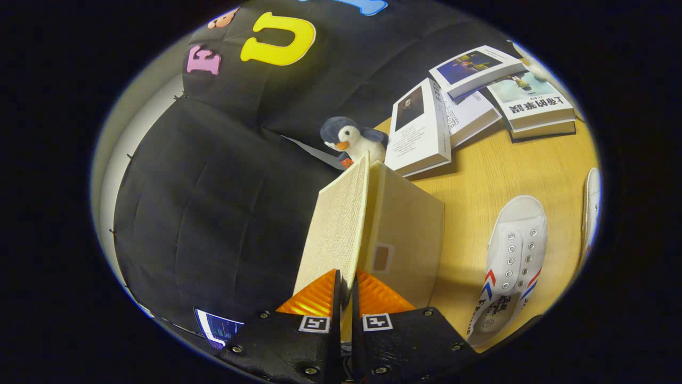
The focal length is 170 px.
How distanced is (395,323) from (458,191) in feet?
0.958

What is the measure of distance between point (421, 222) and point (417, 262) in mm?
65

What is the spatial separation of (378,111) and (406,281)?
0.705 m

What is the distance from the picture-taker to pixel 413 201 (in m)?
0.229

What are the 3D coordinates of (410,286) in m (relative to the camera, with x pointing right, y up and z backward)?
(0.086, -0.137, -0.200)

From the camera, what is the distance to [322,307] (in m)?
0.083

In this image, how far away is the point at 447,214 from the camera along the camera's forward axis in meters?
0.281

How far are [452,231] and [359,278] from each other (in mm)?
222

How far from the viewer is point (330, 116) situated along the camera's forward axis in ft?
2.450

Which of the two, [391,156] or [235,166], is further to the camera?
[235,166]

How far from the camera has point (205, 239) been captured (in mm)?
665

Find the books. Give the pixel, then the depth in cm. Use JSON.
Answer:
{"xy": [469, 106], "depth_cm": 22.0}

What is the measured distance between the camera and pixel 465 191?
0.260 m

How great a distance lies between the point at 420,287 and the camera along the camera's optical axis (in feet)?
0.703

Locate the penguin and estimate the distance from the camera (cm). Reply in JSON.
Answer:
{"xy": [352, 140], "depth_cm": 42.2}

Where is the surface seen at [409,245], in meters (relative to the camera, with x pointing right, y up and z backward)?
(0.080, -0.069, -0.208)

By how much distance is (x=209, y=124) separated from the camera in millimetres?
738

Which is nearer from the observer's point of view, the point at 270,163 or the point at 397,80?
the point at 397,80

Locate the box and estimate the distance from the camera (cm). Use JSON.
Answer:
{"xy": [405, 234], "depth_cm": 20.6}

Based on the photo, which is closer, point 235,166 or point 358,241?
point 358,241

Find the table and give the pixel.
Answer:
(506, 176)
